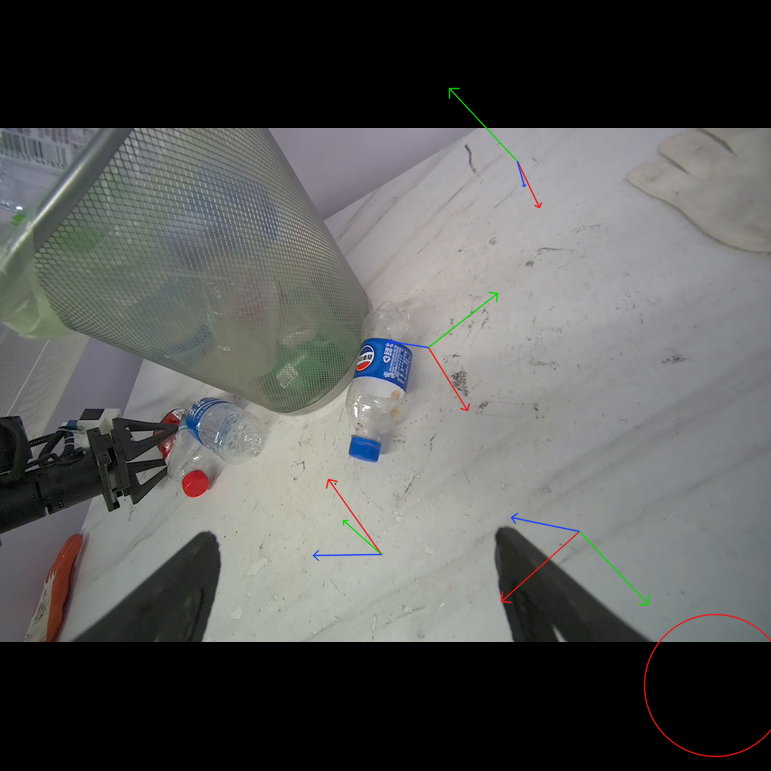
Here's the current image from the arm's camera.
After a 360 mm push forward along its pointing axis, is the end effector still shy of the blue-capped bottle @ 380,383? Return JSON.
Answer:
{"result": false}
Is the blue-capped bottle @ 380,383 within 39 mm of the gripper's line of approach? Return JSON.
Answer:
{"result": false}
